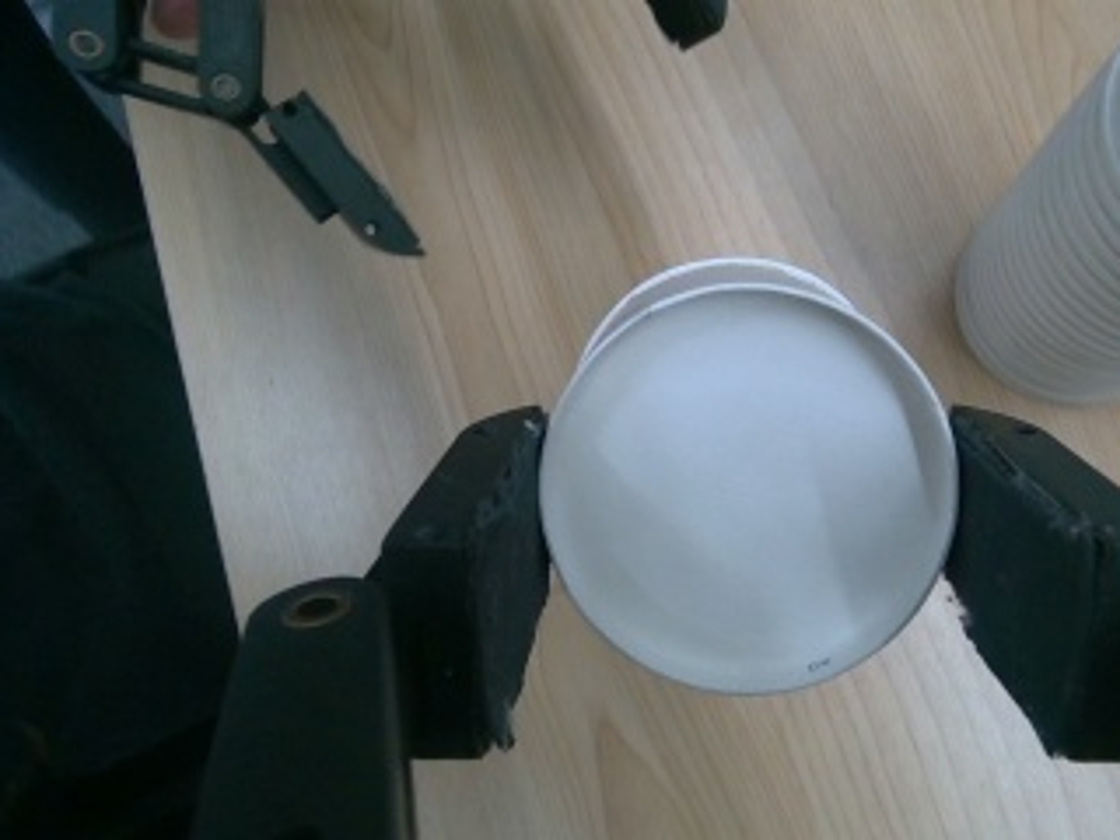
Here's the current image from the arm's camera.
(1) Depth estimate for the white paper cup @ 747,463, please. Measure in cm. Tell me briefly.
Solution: The depth of the white paper cup @ 747,463 is 9.1 cm.
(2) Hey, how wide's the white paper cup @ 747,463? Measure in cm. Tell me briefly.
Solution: From the image, the width of the white paper cup @ 747,463 is estimated at 4.9 cm.
